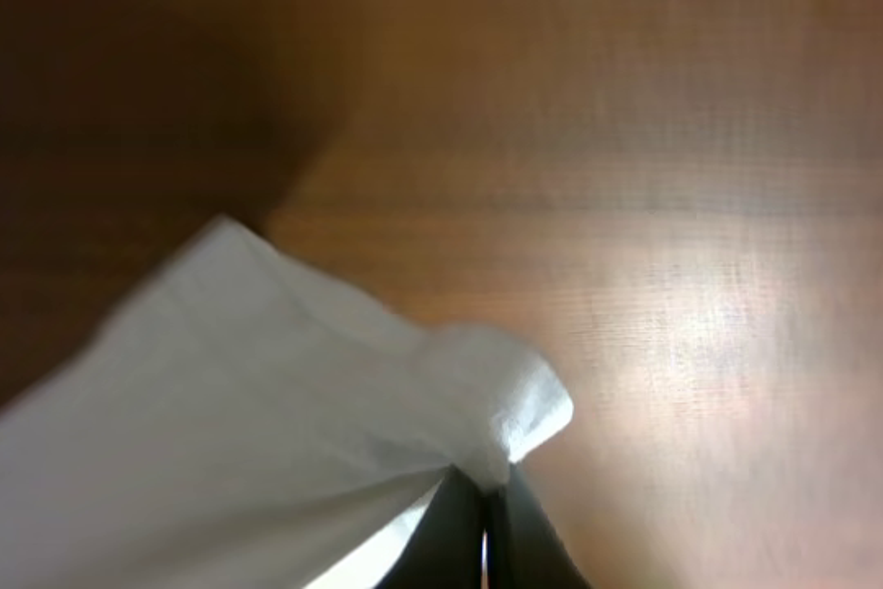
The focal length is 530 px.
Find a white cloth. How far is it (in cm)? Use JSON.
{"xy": [260, 416], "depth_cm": 18.2}
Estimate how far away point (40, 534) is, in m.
0.195
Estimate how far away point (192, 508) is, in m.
0.189
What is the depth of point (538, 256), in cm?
18.7
